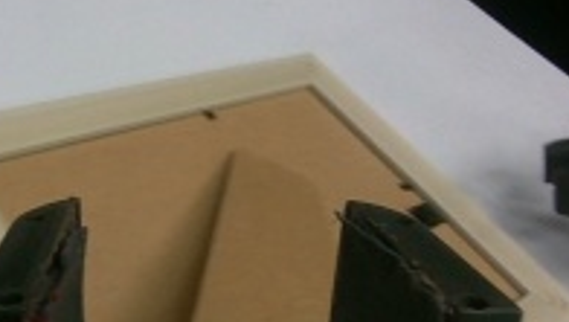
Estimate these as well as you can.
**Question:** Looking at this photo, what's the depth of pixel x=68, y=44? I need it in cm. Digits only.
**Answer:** 33.3

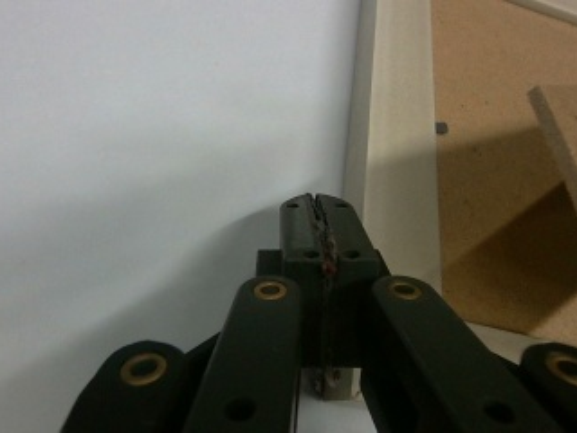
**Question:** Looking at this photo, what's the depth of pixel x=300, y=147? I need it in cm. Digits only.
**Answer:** 14.2

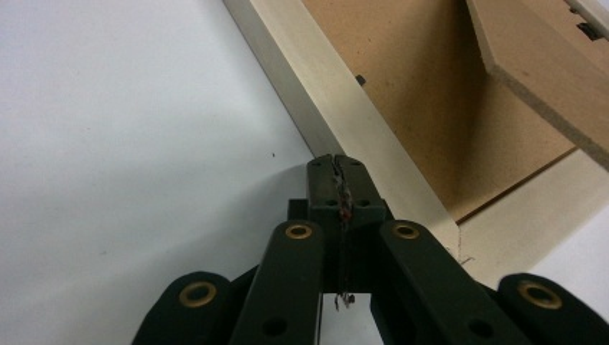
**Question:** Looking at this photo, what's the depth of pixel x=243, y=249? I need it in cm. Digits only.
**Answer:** 10.9

